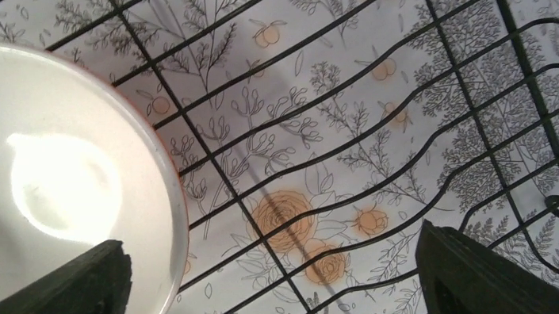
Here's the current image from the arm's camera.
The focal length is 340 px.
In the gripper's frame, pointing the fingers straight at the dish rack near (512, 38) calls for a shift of 0.143 m to the right and 0.038 m up.
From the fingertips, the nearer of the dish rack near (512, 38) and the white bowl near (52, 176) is the white bowl.
